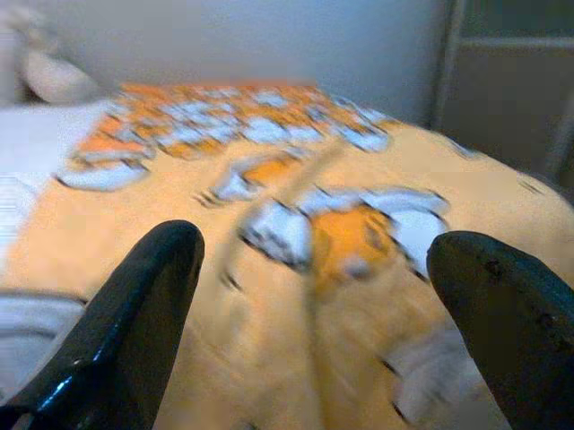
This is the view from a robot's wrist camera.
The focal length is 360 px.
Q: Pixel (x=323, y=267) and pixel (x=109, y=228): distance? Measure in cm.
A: That's roughly 27.2 cm.
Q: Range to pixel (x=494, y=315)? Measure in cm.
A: 7.6 cm.
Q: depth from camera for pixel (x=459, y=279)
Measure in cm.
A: 8.9 cm, roughly.
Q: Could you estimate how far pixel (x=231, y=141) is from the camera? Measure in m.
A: 0.790 m.
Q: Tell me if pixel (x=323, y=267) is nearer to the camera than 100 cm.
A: yes
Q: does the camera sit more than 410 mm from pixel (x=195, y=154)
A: yes
